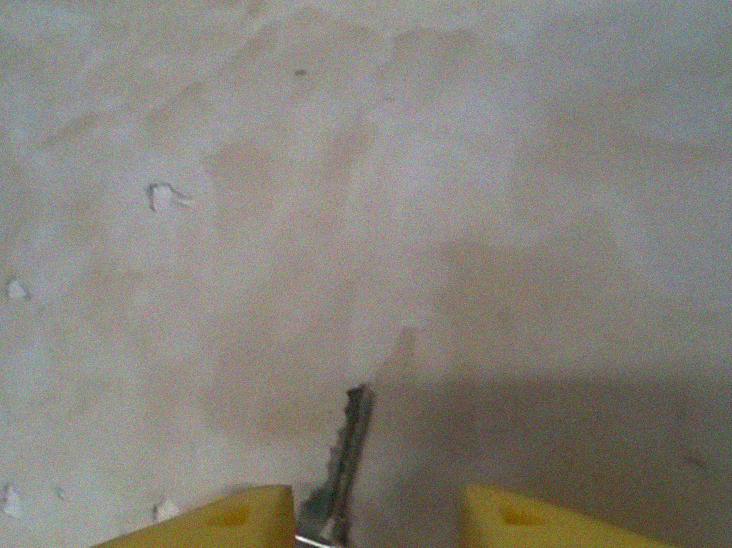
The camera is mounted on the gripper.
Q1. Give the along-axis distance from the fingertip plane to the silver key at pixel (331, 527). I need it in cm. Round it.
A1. About 1 cm.

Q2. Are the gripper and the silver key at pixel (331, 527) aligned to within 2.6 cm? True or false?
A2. true

